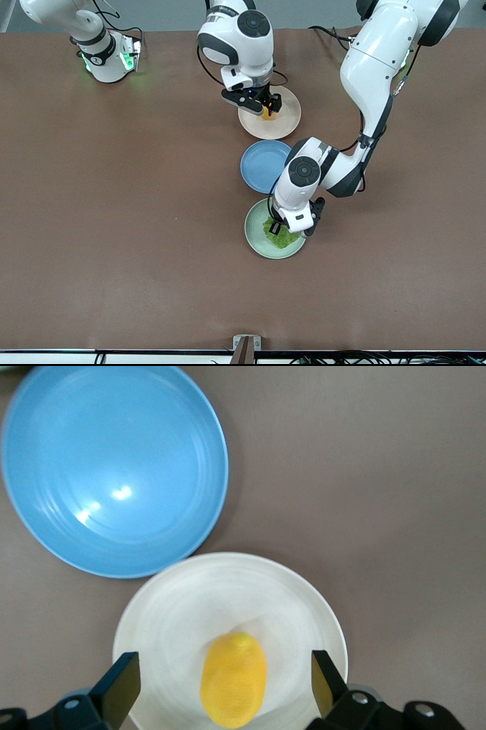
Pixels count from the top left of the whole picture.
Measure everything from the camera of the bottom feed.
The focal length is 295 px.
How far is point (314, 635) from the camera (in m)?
0.288
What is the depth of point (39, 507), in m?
0.261
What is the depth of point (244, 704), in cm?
23.7
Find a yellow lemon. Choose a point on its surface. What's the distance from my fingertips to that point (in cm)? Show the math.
Where the fingertips would meet: pixel (225, 655), depth ≈ 16.4 cm
Yellow lemon: pixel (234, 679), depth ≈ 23.7 cm
Ahead = object depth - fingertip depth = 23.7 - 16.4 = 7.3 cm
Right of the fingertips ≈ 0.3 cm
Down from the fingertips ≈ 4.6 cm
Total distance = sqrt(ahead^2 + right^2 + down^2) = sqrt(7.3^2 + 0.3^2 + 4.6^2) = 8.6 cm
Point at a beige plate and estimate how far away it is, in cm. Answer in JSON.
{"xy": [183, 616], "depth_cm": 29.0}
